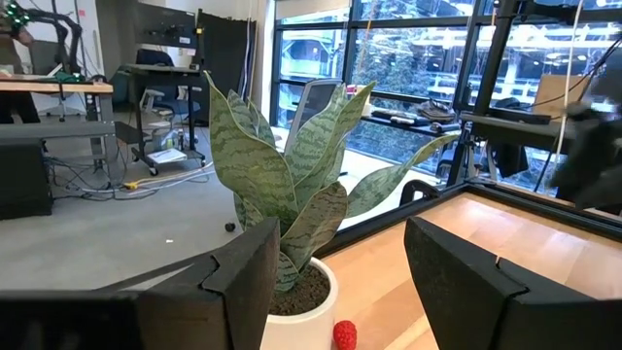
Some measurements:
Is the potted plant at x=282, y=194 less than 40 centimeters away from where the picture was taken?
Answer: Yes
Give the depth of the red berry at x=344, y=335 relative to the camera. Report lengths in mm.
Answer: 304 millimeters
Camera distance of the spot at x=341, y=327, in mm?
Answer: 312 millimeters
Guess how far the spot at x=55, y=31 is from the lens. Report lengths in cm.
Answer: 233.7 centimeters
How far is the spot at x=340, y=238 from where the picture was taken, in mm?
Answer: 483 millimeters
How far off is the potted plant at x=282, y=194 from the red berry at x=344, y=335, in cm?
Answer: 18.0 centimeters
